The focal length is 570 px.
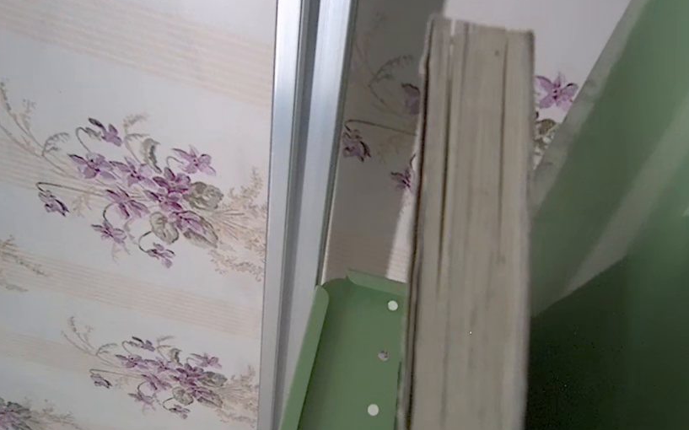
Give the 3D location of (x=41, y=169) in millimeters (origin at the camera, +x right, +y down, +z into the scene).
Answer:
(-199, -25, 432)

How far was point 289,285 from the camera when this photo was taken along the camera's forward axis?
1.097ft

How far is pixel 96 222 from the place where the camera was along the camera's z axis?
0.454 meters

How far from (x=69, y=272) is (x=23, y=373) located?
17.2 centimetres

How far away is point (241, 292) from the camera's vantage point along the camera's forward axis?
1.544 ft

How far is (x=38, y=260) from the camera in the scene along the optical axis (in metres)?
0.492

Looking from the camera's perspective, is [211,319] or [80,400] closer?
[211,319]

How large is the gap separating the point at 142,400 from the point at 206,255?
0.223 metres

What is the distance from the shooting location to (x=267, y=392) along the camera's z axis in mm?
397

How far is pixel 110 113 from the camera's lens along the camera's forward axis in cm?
38.9

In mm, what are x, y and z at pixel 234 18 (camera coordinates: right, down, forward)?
(-54, -96, 332)

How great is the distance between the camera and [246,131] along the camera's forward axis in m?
0.375

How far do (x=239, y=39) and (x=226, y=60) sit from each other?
0.016 m

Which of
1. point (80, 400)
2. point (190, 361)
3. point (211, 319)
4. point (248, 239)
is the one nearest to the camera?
point (248, 239)

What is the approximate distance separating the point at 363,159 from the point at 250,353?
23.1cm

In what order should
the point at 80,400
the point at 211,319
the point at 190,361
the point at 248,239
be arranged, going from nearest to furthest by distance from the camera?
1. the point at 248,239
2. the point at 211,319
3. the point at 190,361
4. the point at 80,400

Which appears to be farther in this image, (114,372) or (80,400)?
(80,400)

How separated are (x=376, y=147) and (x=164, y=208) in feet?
0.540

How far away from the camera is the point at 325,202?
0.969ft

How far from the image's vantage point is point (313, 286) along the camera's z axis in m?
0.330

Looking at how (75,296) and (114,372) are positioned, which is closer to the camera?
(75,296)

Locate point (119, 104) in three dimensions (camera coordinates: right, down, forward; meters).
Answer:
(-0.132, -0.059, 0.384)
